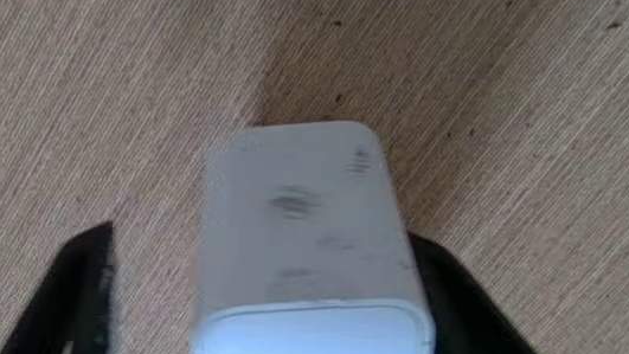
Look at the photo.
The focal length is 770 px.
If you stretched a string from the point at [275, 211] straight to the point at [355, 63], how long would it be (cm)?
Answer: That's roughly 4.1 centimeters.
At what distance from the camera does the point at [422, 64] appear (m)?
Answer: The point at [422, 64] sits about 0.144 meters away.
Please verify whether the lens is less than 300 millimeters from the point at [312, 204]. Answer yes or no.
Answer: yes
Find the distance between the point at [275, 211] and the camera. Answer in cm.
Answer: 11.4 centimeters.
